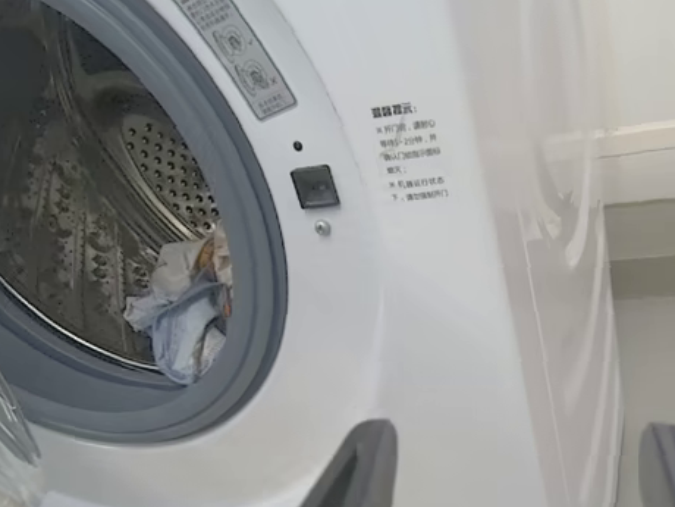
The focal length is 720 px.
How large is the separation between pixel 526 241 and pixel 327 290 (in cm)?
11.7

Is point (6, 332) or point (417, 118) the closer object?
point (417, 118)

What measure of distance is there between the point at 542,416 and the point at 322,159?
0.635ft

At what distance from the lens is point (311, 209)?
399 mm

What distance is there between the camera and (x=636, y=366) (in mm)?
925

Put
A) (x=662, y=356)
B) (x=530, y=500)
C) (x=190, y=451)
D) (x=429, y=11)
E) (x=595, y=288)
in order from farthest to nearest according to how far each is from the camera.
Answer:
1. (x=662, y=356)
2. (x=595, y=288)
3. (x=190, y=451)
4. (x=530, y=500)
5. (x=429, y=11)

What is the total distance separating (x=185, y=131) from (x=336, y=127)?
83mm

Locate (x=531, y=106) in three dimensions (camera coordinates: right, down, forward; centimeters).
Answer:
(11.8, -9.0, 43.2)

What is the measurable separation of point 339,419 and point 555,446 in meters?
0.14

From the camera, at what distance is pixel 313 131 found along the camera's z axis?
0.38 m

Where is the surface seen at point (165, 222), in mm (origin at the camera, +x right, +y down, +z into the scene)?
(-172, -29, 791)

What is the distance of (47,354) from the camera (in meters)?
0.60

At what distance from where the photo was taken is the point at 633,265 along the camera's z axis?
41.43 inches

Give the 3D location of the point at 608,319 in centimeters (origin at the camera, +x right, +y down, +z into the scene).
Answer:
(28.5, 6.9, 72.1)

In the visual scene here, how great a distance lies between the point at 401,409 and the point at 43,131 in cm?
51.7

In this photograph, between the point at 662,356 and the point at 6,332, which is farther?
the point at 662,356

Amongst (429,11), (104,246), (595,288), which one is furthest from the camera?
(104,246)

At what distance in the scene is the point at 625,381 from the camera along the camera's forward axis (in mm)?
905

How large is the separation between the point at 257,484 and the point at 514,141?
29.9 cm

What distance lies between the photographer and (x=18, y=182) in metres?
0.72

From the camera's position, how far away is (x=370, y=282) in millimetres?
404

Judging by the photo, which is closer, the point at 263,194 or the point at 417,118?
the point at 417,118

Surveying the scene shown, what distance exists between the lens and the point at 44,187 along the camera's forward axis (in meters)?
0.76
